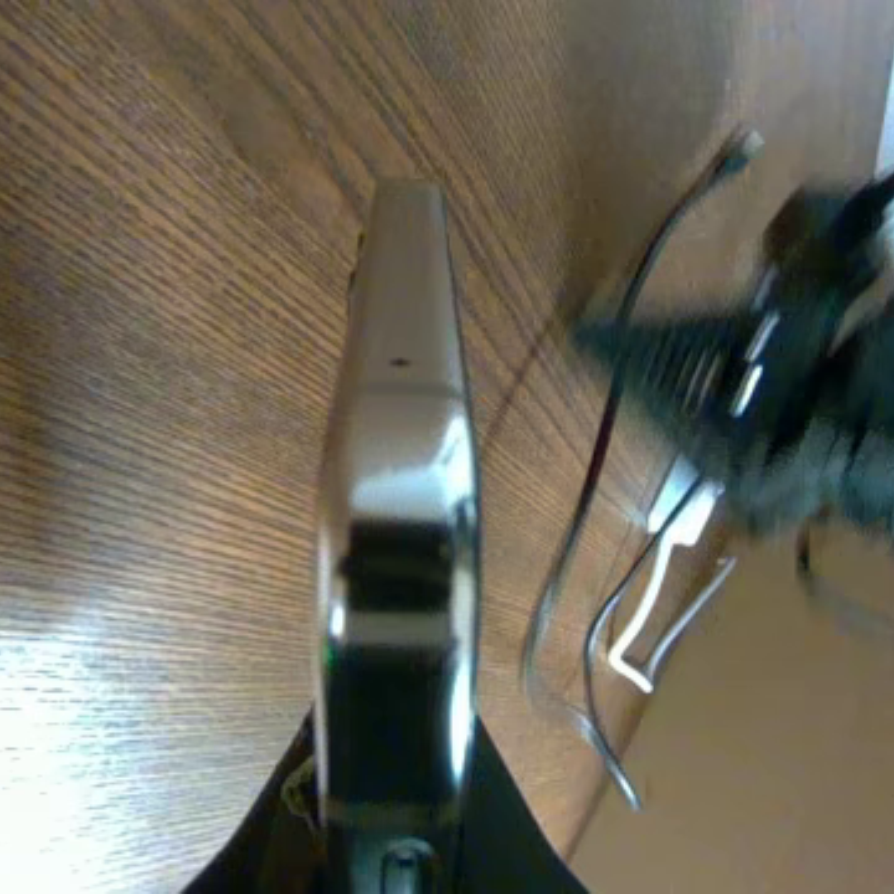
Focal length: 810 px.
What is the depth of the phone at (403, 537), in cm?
6.1
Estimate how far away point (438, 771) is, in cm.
6.2
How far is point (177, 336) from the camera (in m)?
0.157
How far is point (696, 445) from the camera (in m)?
0.284
